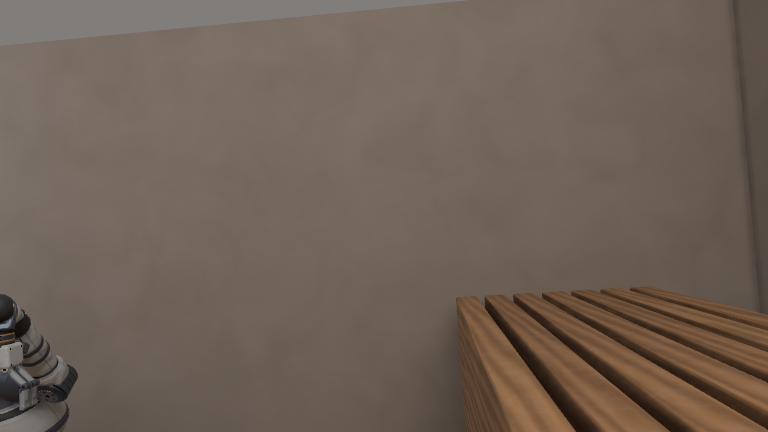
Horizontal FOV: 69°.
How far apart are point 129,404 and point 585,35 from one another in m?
2.903

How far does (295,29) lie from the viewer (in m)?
2.793

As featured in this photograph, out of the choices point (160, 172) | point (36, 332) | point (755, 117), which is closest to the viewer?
point (36, 332)

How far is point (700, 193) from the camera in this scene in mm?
2613

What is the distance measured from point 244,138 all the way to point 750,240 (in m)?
2.472

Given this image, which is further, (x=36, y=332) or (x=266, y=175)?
(x=266, y=175)

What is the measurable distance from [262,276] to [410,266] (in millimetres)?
739

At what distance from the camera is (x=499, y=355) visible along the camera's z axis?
1.337 meters

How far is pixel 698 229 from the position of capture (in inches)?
102.71

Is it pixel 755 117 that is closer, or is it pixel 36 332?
pixel 36 332

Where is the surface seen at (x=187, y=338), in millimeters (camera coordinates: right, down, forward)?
(-987, 616, 2791)

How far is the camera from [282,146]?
2781 millimetres

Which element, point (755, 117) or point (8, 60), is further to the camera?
point (8, 60)

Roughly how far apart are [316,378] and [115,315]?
3.537ft

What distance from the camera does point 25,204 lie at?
9.451 feet

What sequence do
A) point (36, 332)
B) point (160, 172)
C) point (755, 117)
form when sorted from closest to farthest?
point (36, 332) → point (755, 117) → point (160, 172)

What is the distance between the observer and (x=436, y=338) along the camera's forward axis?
269.2cm

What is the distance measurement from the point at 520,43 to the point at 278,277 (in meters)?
1.651

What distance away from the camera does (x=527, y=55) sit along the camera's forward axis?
2.696m

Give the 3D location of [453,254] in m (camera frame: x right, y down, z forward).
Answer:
(0.337, 0.187, 2.697)

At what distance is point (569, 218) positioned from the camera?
8.720 ft

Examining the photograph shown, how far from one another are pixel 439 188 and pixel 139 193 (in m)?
1.523

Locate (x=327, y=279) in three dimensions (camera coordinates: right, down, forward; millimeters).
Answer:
(-279, 314, 2743)
